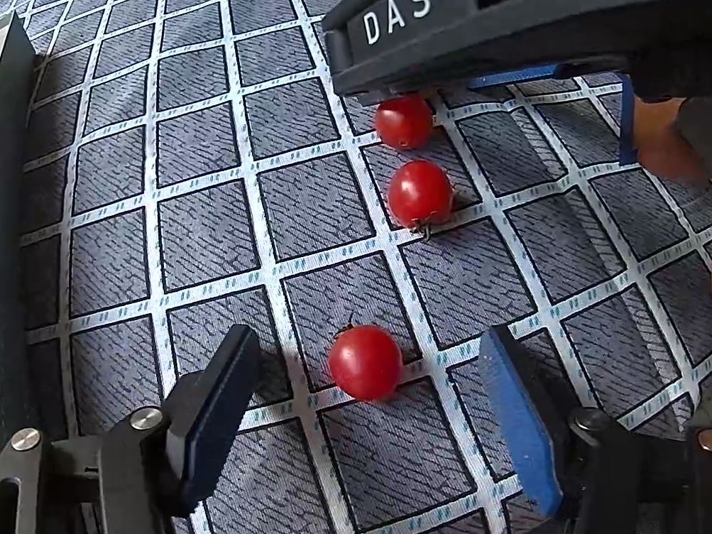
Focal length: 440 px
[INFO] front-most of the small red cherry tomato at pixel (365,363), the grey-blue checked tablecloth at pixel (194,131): The small red cherry tomato
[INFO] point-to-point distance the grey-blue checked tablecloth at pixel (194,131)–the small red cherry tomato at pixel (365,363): 117 mm
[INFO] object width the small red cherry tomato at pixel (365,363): 20 mm
